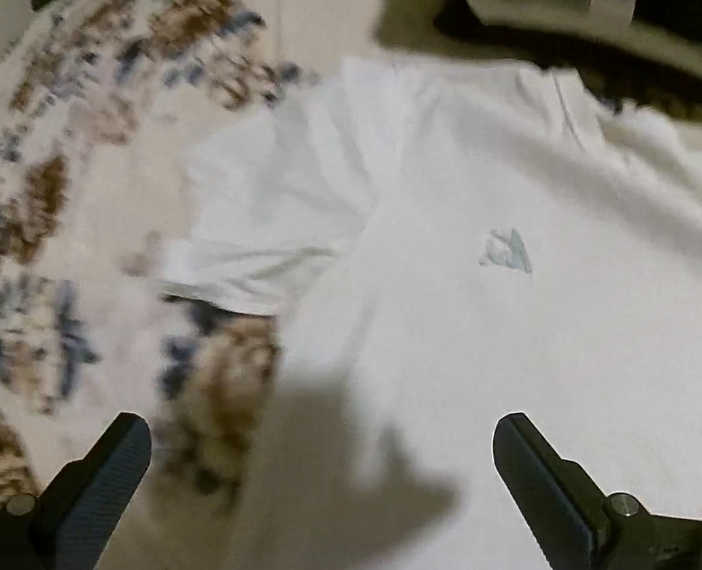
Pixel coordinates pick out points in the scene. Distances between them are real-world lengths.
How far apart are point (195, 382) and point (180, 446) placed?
1.83 inches

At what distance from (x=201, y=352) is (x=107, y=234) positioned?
15.6cm

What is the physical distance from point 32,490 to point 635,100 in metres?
0.626

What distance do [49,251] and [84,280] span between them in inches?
3.04

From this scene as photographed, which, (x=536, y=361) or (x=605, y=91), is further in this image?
(x=605, y=91)

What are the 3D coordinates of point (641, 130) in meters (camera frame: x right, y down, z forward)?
(0.220, -0.115, 0.240)

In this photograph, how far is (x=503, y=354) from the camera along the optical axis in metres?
0.223

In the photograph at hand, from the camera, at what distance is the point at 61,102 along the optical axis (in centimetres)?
42.5

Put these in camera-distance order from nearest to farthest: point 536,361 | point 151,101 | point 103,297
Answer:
point 536,361 → point 103,297 → point 151,101

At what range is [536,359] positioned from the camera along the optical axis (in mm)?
218

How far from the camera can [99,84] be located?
1.346ft

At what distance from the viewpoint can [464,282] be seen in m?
0.243

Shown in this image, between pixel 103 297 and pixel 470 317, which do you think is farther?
pixel 103 297

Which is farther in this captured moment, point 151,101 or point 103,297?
point 151,101

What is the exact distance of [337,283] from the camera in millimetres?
259

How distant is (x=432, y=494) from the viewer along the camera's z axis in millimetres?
207

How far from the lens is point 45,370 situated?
0.295 m

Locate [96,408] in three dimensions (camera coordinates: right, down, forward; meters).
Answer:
(-0.198, 0.098, 0.273)

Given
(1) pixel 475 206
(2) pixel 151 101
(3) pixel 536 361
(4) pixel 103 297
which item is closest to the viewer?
(3) pixel 536 361

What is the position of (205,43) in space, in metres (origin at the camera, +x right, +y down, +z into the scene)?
(-0.154, -0.267, 0.379)

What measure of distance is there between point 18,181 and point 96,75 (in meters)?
0.173

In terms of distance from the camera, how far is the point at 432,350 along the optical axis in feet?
0.768

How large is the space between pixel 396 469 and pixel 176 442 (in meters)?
0.149
